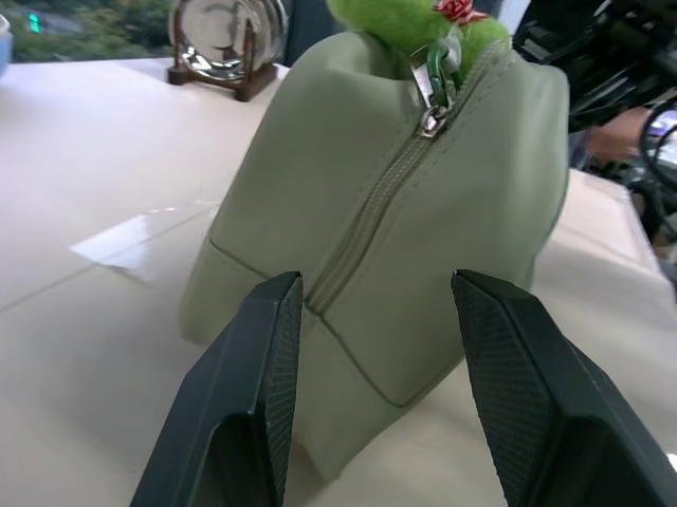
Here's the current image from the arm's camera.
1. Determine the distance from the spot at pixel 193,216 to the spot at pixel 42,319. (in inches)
5.3 in
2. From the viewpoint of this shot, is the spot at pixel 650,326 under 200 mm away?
no
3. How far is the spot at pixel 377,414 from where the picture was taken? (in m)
0.124 m
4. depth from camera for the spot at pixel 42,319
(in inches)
8.3 in
